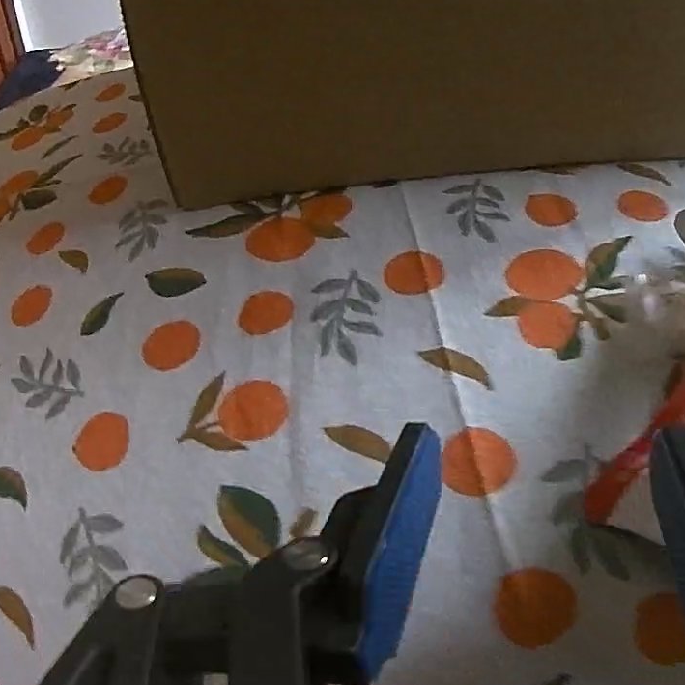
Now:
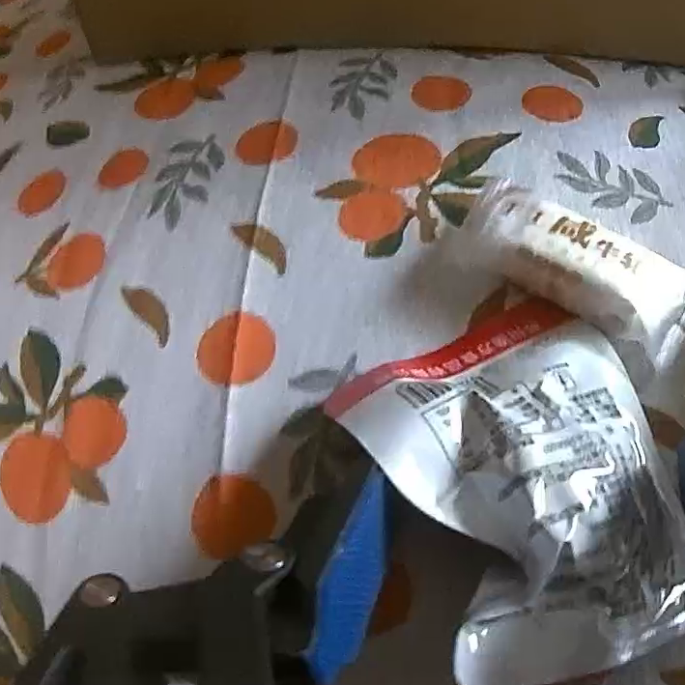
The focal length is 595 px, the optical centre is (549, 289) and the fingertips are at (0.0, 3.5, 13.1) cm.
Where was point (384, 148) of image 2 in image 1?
[528, 264]
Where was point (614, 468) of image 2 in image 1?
out of view
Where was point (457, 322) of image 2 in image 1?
[656, 402]
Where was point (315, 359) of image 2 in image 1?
[555, 455]
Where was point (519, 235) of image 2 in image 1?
out of view
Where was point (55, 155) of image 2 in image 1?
[171, 304]
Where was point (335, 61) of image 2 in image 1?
[440, 190]
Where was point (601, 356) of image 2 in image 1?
out of view
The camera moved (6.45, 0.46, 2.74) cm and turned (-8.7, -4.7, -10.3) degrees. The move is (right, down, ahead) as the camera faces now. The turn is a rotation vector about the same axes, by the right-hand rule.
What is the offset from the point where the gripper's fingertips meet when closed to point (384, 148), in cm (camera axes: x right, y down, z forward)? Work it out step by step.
Same point in image 1: (528, 264)
Lens distortion: small
With the camera's turn undone = (528, 264) rotated by (8.7, 4.7, 10.3) degrees = (590, 174)
Disparity in x = 590 - 384 = 206 px
Pixels from centre = 590 - 549 = 41 px
Depth = (focal length · move right - pixels from centre · move ahead) / disparity = (595 · 6.45 - 41 · 2.74) / 206 = (3837.75 - 112.34) / 206 = 3725.41 / 206 = 18.1 cm
Right of the camera ≈ -5.3 cm
Down from the camera ≈ -4.5 cm
Offset = (right, down, depth) - fingertips = (-5.3, -4.5, 18.1) - (0.0, 3.5, 13.1) = (-5.3, -8.0, 5.0) cm
Would the fingertips close on that exact spot? no
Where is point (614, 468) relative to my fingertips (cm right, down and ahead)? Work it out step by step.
Same point in image 1: out of view, so can't triangulate
Estimated depth ≈ 11.3 cm
Right of the camera = (x - centre x) · depth / focal length = (614 - 549) · 11.3 / 595 = 1.2 cm
Down from the camera = (y - centre y) · depth / focal length = (468 - 289) · 11.3 / 595 = 3.4 cm
Offset = (right, down, depth) - fingertips = (1.2, 3.4, 11.3) - (0.0, 3.5, 13.1) = (1.2, -0.1, -1.8) cm
Would the fingertips close on that exact spot? yes
